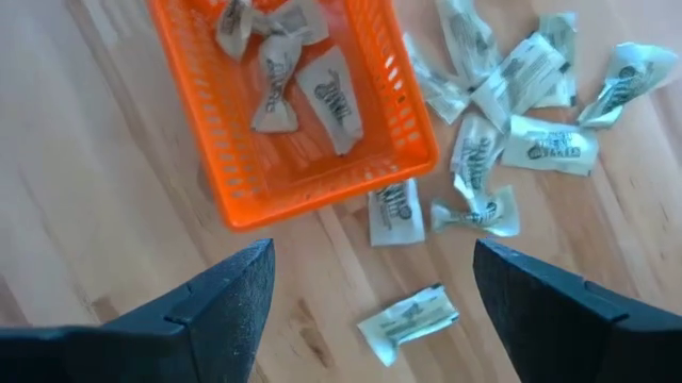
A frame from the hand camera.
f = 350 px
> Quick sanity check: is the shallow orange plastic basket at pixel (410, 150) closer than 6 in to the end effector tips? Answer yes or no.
yes
